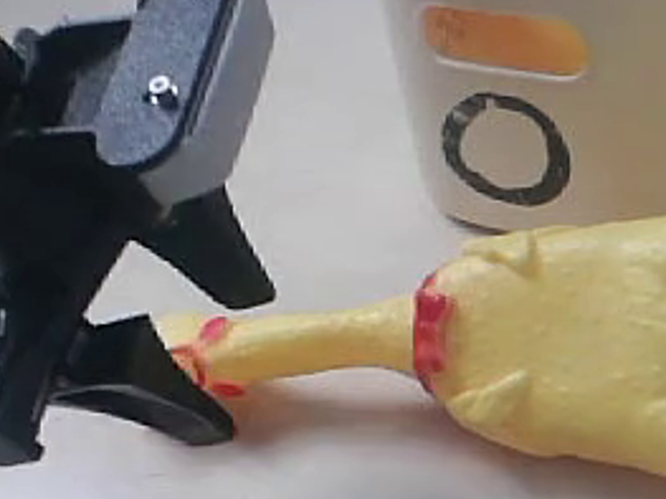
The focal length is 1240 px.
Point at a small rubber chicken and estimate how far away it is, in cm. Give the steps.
Position in the image: (639, 343)
Edges: (579, 229), (579, 457)
Size in pixels = 457 − 229 = 228 px
Physical size ≈ 8.2 cm
Distance = focal length × physical size ÷ size in pixels = 1240 × 8.2 ÷ 228 = 44.6 cm
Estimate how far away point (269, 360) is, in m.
0.513
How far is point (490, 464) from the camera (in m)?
0.474
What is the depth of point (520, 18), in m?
0.503
